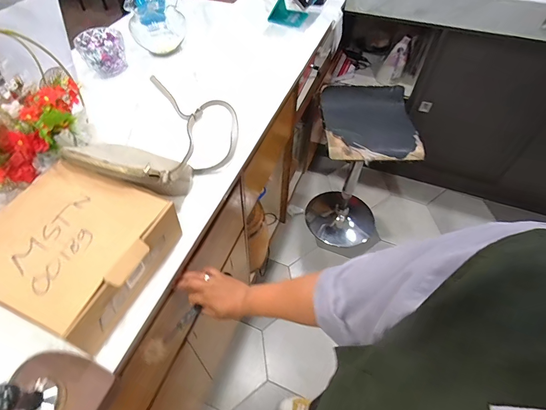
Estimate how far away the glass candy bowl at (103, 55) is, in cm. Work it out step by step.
Opposite edges: (74, 47), (124, 47)
True size ~ 16.5 cm
Size in the image = 124 - 74 = 50 px
Focal length ~ 320 px
Distance = focal length * true size / size in the image = 320 * 16.5 / 50 = 105.6 cm
